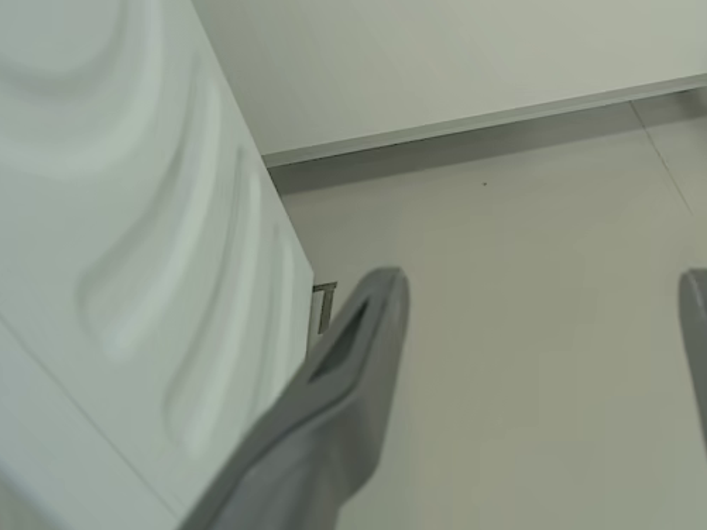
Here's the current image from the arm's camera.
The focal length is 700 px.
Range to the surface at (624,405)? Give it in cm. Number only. 61.0
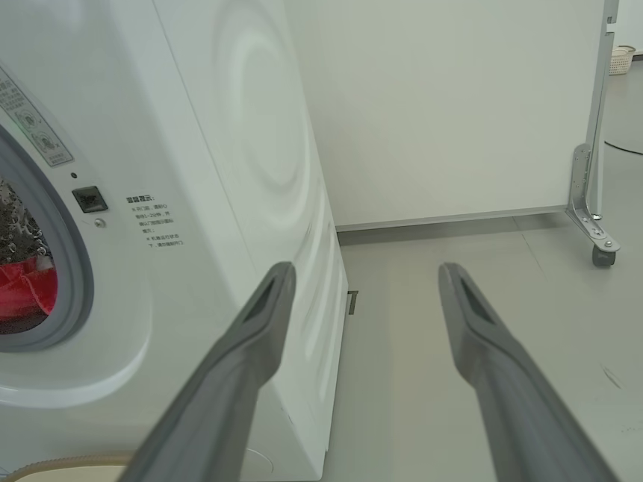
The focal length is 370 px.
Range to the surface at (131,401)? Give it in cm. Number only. 43.0
